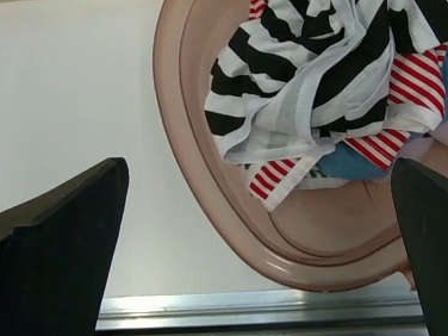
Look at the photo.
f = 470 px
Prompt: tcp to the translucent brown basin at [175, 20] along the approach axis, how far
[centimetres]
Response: 24.7 centimetres

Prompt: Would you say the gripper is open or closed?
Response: The gripper is open.

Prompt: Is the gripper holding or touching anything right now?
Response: No, nothing

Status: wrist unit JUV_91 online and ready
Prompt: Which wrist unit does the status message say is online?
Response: The status message says wrist unit JUV_91 is online.

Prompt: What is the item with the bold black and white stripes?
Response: A piece of striped fabric

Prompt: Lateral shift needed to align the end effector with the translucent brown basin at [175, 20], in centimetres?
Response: left by 7.5 centimetres

